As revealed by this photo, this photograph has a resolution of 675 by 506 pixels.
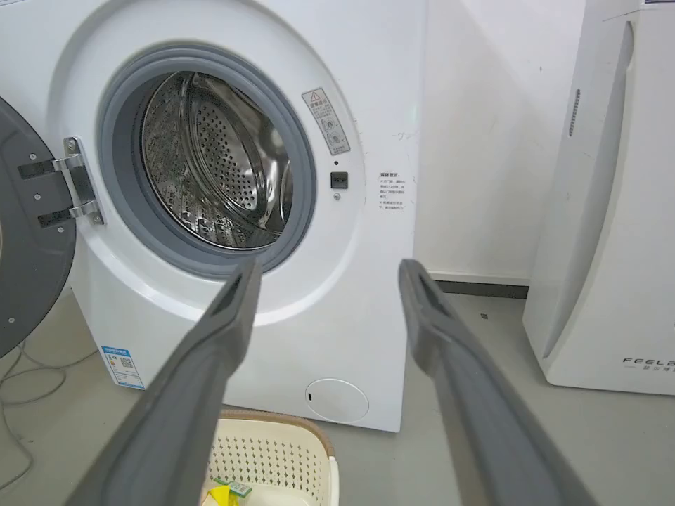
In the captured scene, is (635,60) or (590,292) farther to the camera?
(590,292)

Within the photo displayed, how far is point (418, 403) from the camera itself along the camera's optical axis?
713 mm

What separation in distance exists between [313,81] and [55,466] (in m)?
0.798

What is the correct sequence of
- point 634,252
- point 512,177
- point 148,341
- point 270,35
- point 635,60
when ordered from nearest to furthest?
point 270,35, point 635,60, point 634,252, point 148,341, point 512,177

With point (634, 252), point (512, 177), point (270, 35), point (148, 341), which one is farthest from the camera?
point (512, 177)

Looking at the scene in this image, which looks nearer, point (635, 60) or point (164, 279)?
point (635, 60)

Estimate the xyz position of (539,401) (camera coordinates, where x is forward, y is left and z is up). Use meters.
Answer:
(0.702, -0.406, -0.299)

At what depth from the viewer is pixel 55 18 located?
16.16 inches

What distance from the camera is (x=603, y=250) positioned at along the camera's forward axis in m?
0.562

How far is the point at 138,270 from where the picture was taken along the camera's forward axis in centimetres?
58.4

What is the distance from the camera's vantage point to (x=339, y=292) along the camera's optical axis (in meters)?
0.504

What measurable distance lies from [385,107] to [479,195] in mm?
609

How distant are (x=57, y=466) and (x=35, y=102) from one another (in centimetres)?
63.2

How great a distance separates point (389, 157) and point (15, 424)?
3.018ft

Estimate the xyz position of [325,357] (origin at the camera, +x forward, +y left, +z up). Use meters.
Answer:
(0.568, 0.020, -0.171)

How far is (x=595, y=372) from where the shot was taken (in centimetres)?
68.5

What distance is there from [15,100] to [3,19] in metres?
0.106

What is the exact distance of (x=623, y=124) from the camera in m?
0.490

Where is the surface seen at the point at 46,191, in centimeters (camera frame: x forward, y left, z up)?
(47.5, 42.3, 9.0)

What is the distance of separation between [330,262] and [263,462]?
34.2cm

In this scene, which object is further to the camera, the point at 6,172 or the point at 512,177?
the point at 512,177

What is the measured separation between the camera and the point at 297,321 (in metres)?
0.544

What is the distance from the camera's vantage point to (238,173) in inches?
34.04
